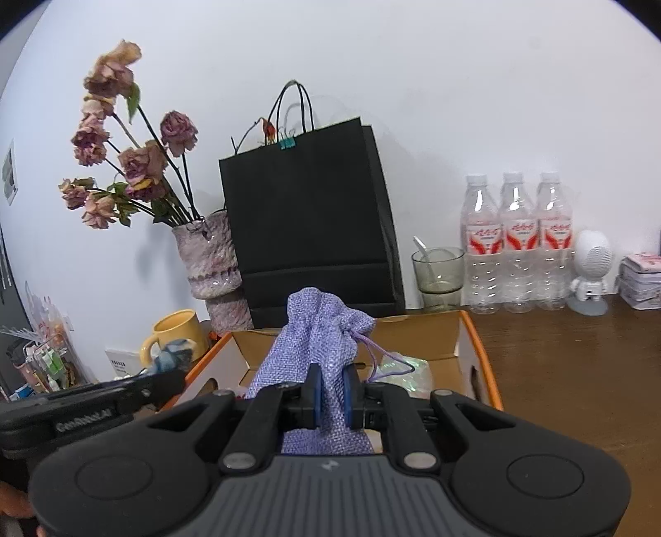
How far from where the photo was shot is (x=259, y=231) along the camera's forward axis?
1.529 feet

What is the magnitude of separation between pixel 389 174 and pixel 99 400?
487 millimetres

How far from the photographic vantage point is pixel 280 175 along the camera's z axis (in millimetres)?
425

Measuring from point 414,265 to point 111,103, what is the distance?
0.599m

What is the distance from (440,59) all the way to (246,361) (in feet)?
1.880

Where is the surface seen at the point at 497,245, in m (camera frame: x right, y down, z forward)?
(0.250, -0.079, 0.411)

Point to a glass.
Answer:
(438, 275)

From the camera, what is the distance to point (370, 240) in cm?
40.8

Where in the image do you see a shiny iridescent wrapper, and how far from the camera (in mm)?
(403, 366), 294 mm

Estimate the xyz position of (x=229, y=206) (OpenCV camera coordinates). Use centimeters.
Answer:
(-16.5, -14.8, 46.4)

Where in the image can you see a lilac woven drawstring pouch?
[318,331]

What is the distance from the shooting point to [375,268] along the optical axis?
1.386 ft

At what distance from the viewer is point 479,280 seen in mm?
446

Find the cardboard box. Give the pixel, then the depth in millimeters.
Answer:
(417, 331), 375 millimeters

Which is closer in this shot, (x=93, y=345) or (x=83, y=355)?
(x=93, y=345)

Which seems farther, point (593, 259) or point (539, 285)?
point (539, 285)

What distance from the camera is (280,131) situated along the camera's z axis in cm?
48.7

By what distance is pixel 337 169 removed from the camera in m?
0.388

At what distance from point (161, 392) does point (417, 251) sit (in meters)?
0.457

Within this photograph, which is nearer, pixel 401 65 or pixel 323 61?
pixel 401 65

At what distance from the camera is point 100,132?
32.5cm
